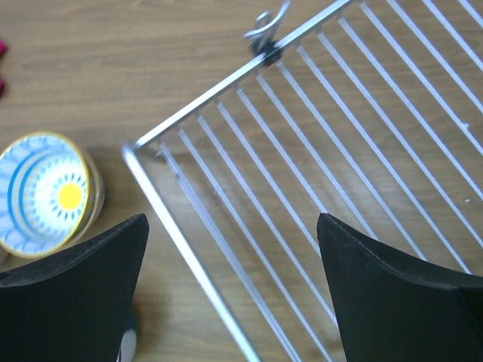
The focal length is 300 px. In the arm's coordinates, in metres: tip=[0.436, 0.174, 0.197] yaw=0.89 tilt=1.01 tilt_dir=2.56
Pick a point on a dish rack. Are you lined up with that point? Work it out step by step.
Dish rack: at (343, 122)
Going straight down, the gripper lands at: (263, 220)
Error right in the image ≈ 0.089 m
Error up in the image ≈ 0.103 m
Image right, in the arm's axes = (cos(yaw), sin(yaw)) = (cos(0.89), sin(0.89)) = (0.629, 0.777)
Image up, in the arm's axes = (-sin(yaw), cos(yaw)) = (-0.777, 0.629)
Move = error right × image right + error up × image up = 0.089 × (0.629, 0.777) + 0.103 × (-0.777, 0.629) = (-0.024, 0.134) m
New position = tip + move = (0.436, 0.174) + (-0.024, 0.134) = (0.412, 0.308) m
Length of the move = √((-0.024)² + 0.134²) = 0.136 m
Lined up (within 0.02 m)? 0.136 ≥ 0.02, so no
